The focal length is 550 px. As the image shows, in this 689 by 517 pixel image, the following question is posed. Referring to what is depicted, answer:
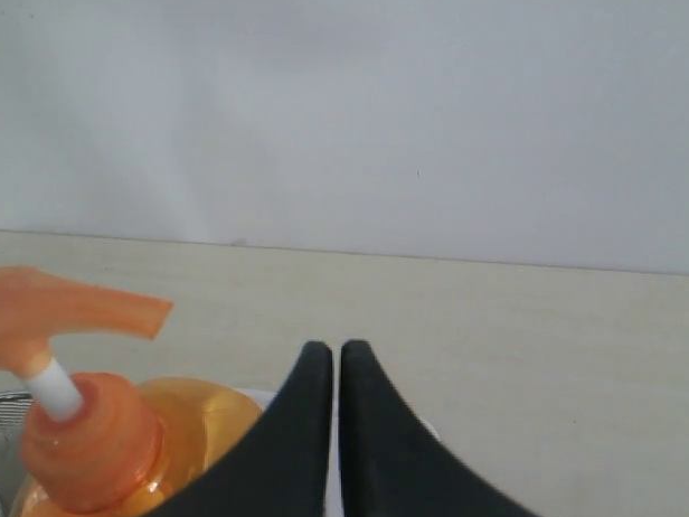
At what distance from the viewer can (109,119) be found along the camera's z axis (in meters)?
0.536

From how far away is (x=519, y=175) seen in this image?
454mm

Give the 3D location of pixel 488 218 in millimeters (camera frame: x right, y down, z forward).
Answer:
(129, -36, 496)

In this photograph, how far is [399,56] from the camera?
0.408 m

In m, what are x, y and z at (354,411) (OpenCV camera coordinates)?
(0.001, 0.024, 0.088)

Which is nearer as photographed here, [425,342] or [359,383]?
[359,383]

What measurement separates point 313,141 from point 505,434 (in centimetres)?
28.3

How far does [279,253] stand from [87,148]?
8.93 inches

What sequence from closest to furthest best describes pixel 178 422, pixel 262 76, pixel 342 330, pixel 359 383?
pixel 359 383
pixel 178 422
pixel 262 76
pixel 342 330

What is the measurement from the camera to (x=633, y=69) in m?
0.370

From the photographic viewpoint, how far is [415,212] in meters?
0.513

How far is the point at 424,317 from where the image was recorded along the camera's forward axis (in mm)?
500

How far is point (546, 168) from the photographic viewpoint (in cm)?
44.3

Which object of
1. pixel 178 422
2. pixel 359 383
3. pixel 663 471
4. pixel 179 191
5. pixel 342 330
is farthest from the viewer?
pixel 179 191

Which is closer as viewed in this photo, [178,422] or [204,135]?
[178,422]

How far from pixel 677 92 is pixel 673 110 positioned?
0.014 metres

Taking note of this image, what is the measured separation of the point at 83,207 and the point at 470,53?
0.480 metres

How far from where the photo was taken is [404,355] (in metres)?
0.472

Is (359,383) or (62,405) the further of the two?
(62,405)

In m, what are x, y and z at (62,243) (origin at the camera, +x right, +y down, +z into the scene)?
(-0.354, -0.019, 0.696)

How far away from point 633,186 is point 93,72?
1.558ft

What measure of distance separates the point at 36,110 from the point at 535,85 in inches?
18.81

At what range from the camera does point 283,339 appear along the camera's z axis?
1.670ft
